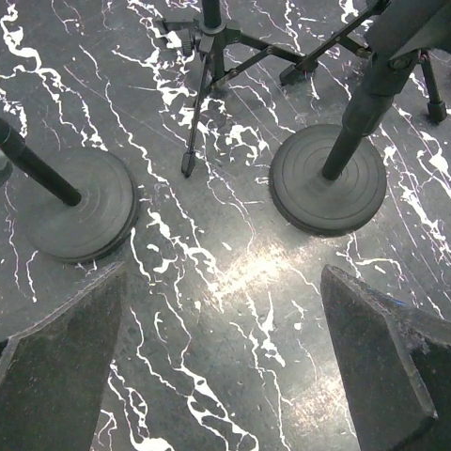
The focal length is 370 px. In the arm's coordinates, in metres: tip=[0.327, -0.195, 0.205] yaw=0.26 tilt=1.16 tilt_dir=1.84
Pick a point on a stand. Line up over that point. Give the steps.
Stand: at (78, 225)
Where the gripper would land: (232, 308)
Error right in the picture: about -0.141 m
Error up in the picture: about 0.072 m
Picture right, in the arm's axes = (cos(yaw), sin(yaw)) = (cos(0.26), sin(0.26)) = (0.966, 0.257)
Picture up, in the arm's axes = (-sin(yaw), cos(yaw)) = (-0.257, 0.966)
Move = error right * picture right + error up * picture up = -0.141 * (0.966, 0.257) + 0.072 * (-0.257, 0.966) = (-0.155, 0.033) m
Target = tip + move = (0.327, -0.195) + (-0.155, 0.033) = (0.172, -0.162) m
Length of the move = sqrt((-0.155)^2 + 0.033^2) = 0.158 m
Already lined up (within 0.02 m)? 0.158 >= 0.02, so no
